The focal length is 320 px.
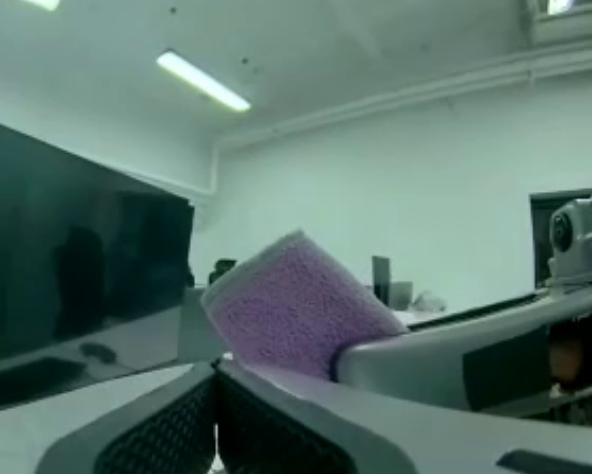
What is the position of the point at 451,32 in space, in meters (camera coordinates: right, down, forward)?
(1.718, -2.022, 2.944)

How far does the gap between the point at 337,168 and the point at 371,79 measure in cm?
109.7

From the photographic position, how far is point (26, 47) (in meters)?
2.19

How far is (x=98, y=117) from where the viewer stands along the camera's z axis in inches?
117.75

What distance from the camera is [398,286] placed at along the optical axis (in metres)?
2.67

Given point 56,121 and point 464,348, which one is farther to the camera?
point 56,121

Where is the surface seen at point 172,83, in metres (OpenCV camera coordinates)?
(-1.468, -1.923, 3.477)

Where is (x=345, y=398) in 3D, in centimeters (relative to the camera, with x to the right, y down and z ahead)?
(1.5, 4.6, 9.0)

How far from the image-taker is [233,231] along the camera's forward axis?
4187mm

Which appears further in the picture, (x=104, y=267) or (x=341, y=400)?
(x=104, y=267)

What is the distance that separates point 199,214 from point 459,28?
153.43 inches

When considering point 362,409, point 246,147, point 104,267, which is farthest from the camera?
point 246,147

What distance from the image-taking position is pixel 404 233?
329.8 cm

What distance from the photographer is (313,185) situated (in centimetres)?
378.1

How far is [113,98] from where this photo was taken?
3.13 m

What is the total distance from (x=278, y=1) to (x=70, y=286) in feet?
10.13

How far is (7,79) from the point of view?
81.66 inches

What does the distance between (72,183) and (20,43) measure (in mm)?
3594

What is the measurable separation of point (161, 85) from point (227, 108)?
3.199 feet

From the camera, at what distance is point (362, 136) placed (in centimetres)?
359.2

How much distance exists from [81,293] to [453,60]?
3.83 meters

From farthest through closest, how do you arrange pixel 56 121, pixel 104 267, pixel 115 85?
pixel 115 85 > pixel 56 121 > pixel 104 267

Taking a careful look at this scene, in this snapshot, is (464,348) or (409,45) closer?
(464,348)
